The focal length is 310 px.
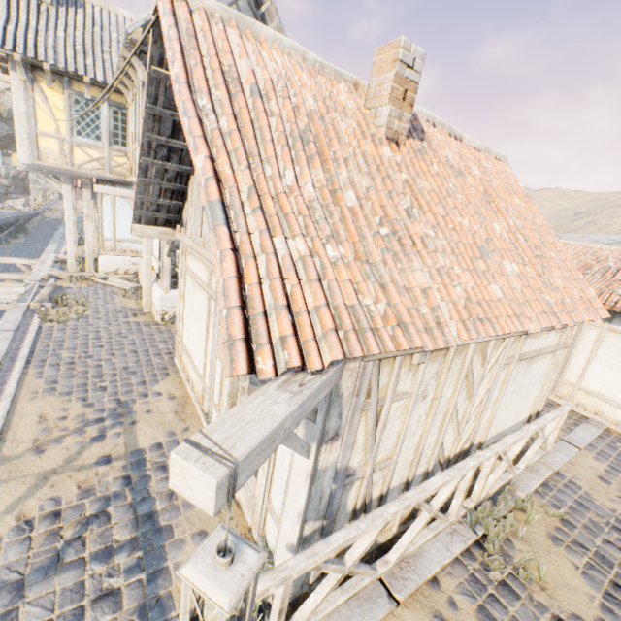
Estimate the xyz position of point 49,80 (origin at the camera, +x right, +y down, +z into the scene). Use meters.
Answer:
(-8.25, -7.27, 9.80)

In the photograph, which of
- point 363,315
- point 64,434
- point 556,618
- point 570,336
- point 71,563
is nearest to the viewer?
point 363,315

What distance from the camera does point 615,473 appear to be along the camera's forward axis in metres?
6.28

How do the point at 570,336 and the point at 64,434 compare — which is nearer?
the point at 64,434

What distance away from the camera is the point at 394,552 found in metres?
3.74

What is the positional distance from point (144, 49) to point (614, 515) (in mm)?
13604

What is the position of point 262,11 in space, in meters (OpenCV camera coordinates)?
(-1.30, -8.09, 8.39)

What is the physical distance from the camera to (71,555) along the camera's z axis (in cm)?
339

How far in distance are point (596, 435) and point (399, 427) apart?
7.40m

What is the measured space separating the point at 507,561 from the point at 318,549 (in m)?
3.18

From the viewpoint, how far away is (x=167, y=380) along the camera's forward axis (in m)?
6.80

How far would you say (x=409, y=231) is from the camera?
3635 millimetres

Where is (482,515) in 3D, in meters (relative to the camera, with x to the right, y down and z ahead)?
(2.47, 2.94, 4.45)

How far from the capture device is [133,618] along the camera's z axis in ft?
9.80

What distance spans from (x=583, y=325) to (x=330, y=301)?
926cm

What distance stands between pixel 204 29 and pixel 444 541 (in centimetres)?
686

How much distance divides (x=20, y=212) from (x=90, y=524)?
33.0 m

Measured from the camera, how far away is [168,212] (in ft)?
20.4

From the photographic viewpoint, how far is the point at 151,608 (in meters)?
3.08

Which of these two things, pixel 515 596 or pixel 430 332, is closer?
pixel 430 332

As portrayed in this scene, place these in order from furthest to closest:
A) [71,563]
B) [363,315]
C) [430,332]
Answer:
[71,563], [430,332], [363,315]

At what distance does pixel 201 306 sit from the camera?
5750mm

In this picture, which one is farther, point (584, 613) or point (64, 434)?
point (64, 434)
